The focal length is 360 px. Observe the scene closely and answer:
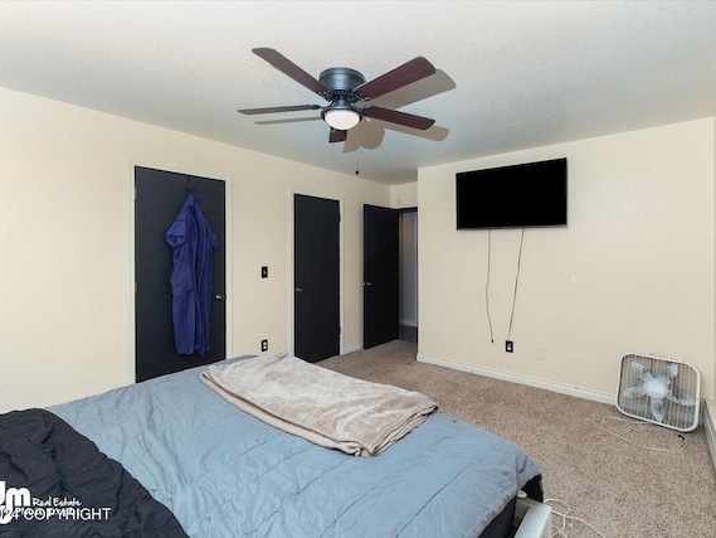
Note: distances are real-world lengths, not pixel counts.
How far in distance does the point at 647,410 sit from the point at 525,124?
2.43 metres

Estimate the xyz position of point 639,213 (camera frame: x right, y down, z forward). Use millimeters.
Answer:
(2377, -468, 2897)

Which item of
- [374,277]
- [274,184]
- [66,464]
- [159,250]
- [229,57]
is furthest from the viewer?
[374,277]

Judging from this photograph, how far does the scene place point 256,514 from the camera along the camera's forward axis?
39.9 inches

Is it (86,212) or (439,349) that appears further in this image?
(439,349)

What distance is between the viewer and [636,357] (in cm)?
282

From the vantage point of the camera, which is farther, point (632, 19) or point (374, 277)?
point (374, 277)

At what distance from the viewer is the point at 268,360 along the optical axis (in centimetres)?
220

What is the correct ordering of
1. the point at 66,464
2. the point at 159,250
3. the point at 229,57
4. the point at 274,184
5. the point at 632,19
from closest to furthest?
1. the point at 66,464
2. the point at 632,19
3. the point at 229,57
4. the point at 159,250
5. the point at 274,184

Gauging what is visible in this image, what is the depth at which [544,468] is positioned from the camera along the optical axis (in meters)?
2.13

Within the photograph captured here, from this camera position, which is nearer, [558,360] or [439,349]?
[558,360]

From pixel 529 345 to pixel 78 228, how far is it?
157 inches

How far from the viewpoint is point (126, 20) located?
5.47 ft

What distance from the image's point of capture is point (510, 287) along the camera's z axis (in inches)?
143

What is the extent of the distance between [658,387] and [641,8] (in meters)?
2.52

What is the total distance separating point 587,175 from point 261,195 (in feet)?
10.4

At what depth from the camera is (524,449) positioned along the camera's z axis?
7.74ft

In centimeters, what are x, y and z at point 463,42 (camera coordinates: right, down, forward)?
(52, -111, 173)

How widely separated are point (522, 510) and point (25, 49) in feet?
10.6

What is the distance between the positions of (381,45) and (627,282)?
2.79 m

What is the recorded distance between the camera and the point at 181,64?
6.67 ft

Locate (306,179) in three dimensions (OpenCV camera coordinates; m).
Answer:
(-0.59, -1.04, 4.20)

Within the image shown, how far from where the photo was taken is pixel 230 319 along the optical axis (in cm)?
356
